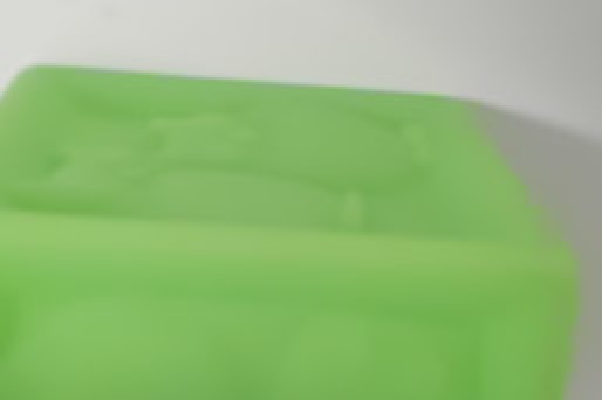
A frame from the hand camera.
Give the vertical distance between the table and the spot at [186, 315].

4.9 centimeters

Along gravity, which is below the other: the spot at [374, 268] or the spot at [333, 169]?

The spot at [333, 169]

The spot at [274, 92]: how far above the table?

0.0 centimeters

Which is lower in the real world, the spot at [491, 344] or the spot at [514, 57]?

The spot at [514, 57]

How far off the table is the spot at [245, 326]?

4.9 centimeters

